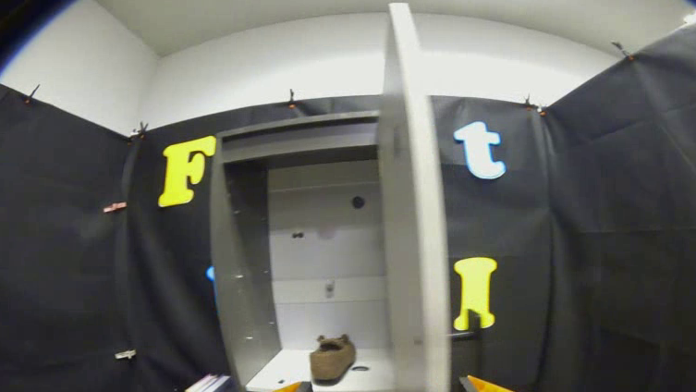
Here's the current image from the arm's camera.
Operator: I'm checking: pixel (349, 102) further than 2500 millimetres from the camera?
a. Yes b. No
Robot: b
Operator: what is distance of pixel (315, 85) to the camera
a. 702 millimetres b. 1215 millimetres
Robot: b
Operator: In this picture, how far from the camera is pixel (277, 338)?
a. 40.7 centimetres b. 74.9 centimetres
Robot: b
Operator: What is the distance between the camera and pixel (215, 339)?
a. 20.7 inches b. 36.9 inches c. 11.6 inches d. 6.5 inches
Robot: b
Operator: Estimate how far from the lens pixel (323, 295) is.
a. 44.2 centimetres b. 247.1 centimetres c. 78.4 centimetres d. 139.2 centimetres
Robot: c
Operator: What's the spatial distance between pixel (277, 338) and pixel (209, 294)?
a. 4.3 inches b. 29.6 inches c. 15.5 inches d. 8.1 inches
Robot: c
